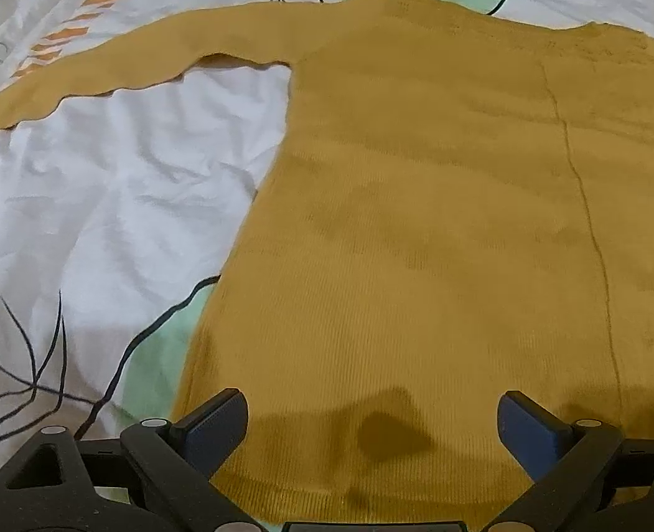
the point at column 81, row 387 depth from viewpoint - 20 centimeters
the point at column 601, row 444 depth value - 8 centimeters
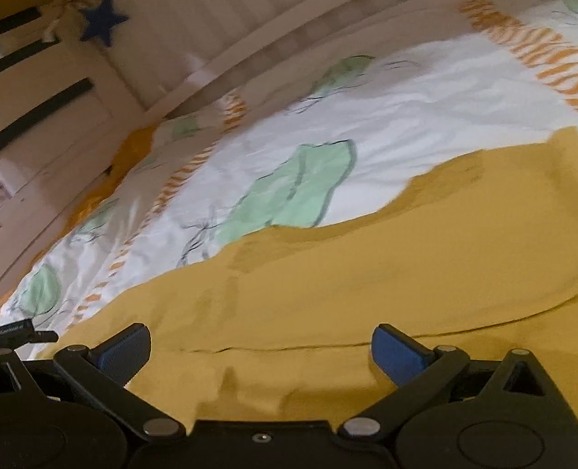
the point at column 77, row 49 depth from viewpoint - 104 centimeters
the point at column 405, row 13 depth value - 75 centimeters
